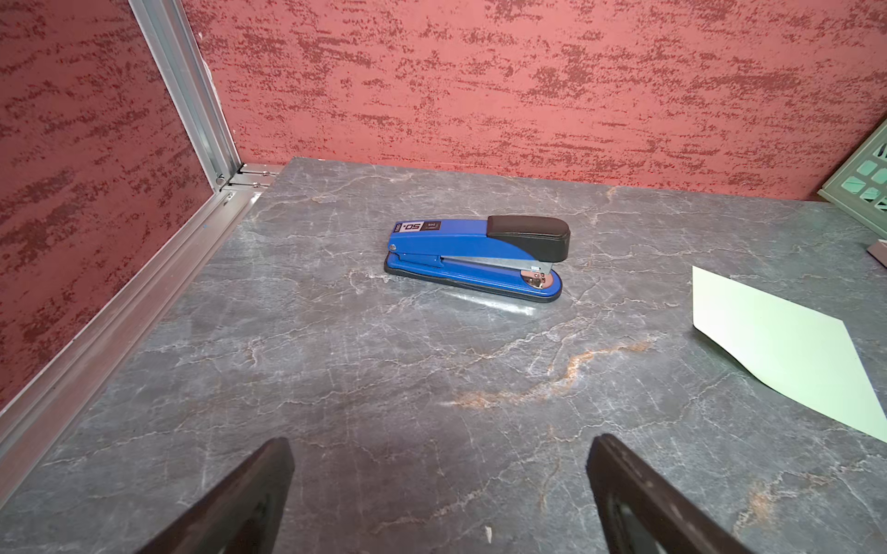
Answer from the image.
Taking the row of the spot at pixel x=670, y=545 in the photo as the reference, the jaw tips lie above it.
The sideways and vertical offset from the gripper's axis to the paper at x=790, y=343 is 29 cm to the right and 7 cm down.
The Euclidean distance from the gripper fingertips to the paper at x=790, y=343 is 33 cm.
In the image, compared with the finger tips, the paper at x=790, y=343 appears higher.
